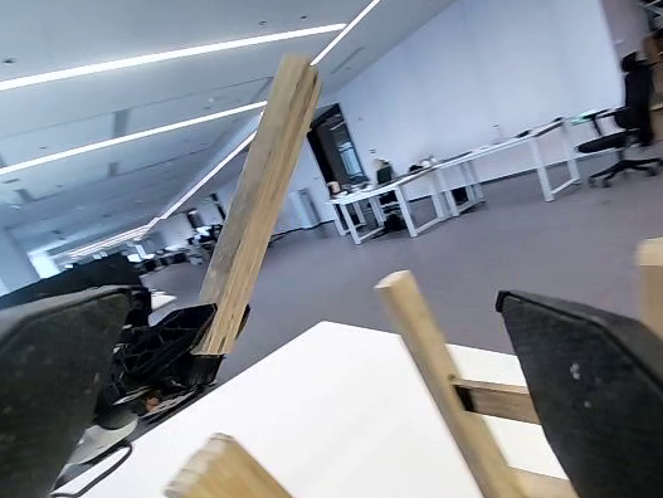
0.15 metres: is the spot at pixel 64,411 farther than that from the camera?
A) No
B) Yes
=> A
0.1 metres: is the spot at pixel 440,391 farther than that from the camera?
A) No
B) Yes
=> B
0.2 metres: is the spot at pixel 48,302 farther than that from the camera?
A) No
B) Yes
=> A
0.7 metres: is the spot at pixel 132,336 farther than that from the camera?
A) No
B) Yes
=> A
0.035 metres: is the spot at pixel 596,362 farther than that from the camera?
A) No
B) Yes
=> B
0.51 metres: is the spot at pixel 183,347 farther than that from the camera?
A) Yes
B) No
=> B
